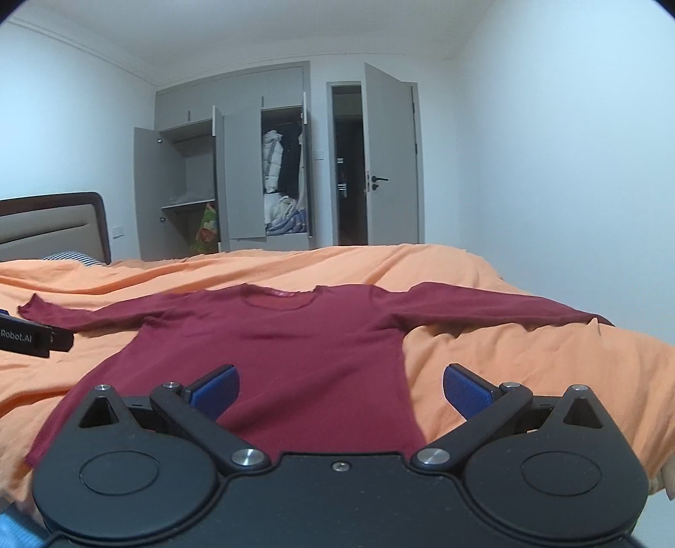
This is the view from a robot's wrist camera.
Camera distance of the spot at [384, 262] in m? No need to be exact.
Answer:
0.7 meters
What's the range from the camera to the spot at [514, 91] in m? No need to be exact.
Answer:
1.5 meters
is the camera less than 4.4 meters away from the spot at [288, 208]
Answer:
Yes
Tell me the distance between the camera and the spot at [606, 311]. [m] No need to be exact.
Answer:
1.1 meters
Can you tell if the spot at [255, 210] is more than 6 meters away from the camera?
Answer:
No
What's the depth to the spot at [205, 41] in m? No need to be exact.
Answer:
2.1 meters
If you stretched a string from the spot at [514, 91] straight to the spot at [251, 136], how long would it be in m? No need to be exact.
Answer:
2.4 meters
